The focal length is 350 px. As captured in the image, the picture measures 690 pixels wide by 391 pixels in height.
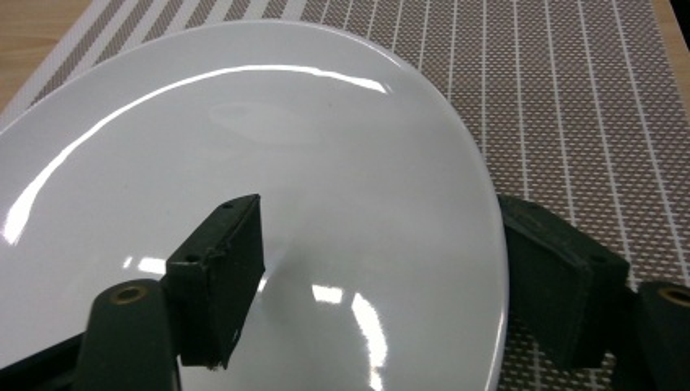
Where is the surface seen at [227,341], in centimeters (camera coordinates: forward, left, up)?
(7.0, 2.3, -2.9)

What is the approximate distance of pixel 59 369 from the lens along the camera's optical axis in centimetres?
5.8

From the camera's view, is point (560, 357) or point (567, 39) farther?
point (567, 39)

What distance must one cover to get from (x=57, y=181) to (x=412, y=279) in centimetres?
14.7

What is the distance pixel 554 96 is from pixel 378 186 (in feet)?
0.248

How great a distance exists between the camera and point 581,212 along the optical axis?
108mm

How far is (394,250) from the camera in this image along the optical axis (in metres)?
0.105

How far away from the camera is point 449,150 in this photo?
10.6cm

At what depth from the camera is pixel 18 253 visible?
0.429 feet

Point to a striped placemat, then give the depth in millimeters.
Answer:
(570, 82), 131 millimeters

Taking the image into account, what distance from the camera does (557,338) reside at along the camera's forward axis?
0.068 m

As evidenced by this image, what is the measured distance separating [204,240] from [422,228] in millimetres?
60

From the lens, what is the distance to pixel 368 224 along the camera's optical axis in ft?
0.366

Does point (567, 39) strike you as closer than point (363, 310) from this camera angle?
No

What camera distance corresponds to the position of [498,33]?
0.490ft

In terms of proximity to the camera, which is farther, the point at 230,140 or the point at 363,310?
the point at 230,140

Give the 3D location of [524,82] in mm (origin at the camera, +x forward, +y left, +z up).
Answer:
(135, -70, 44)

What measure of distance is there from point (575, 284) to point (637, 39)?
0.418ft
